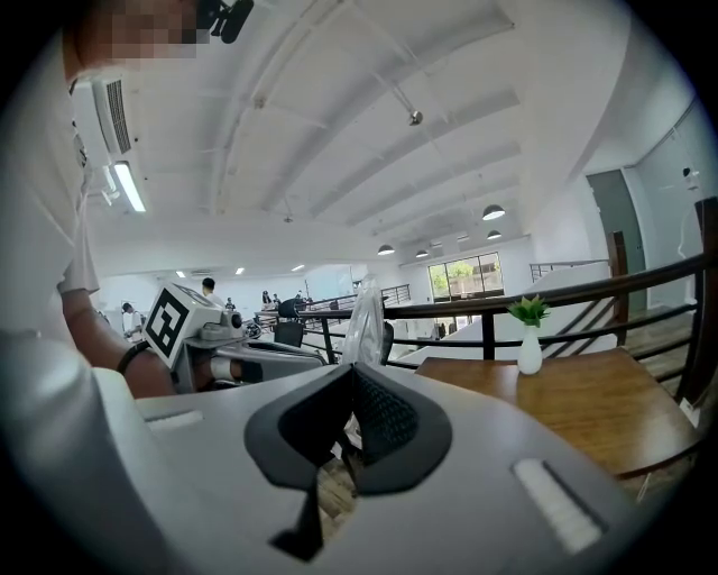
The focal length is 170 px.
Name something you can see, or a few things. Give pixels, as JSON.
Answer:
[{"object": "container", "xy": [365, 316]}]

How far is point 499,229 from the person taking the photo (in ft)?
16.52

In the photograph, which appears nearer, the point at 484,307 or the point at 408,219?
the point at 484,307

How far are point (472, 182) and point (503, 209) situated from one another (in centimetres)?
154.6

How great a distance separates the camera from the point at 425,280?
7080 millimetres

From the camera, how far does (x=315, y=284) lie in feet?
21.18

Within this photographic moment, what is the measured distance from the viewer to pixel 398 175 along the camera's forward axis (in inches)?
152.86

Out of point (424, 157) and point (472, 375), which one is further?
point (424, 157)

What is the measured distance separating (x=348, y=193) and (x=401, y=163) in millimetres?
1581

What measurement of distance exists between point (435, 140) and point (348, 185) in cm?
234.3

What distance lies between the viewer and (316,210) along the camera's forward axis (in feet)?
16.20

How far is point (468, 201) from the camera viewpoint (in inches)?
181.24

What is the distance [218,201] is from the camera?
299.4cm

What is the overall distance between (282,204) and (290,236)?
46.50 inches

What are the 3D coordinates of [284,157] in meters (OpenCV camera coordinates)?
(-1.360, -2.434, 2.719)

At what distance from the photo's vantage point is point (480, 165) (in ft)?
10.41

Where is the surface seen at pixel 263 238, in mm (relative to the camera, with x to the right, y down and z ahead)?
(-2867, -1396, 4867)

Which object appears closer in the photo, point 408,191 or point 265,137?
point 265,137
